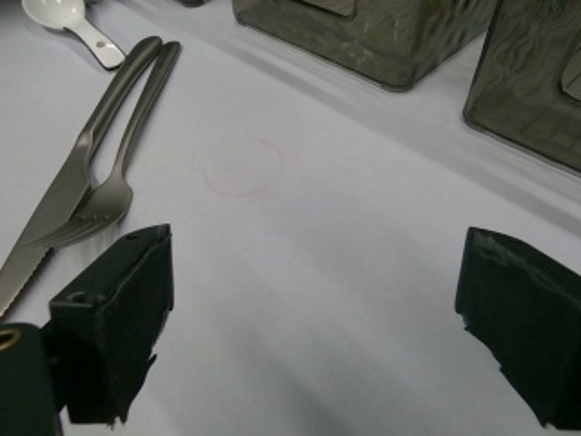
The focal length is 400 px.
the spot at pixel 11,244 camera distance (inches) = 7
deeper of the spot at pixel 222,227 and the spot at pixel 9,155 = spot at pixel 9,155
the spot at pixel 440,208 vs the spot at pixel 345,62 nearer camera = spot at pixel 440,208
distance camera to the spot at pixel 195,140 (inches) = 8
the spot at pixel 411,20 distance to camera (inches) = 7
